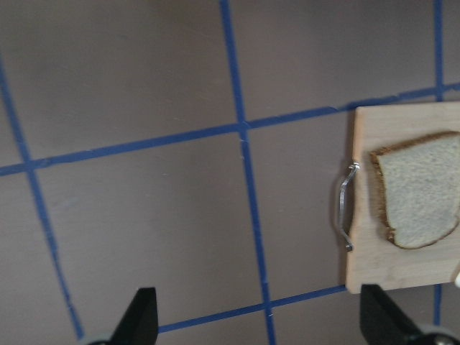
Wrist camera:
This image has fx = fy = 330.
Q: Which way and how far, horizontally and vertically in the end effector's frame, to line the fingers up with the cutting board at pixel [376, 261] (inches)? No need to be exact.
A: Right 7in; down 3in.
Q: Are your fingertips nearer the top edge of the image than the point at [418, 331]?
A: Yes.
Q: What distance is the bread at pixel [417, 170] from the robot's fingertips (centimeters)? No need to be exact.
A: 32cm.
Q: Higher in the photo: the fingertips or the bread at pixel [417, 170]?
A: The bread at pixel [417, 170].
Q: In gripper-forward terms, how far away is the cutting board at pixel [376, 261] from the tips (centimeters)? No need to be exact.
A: 27cm.
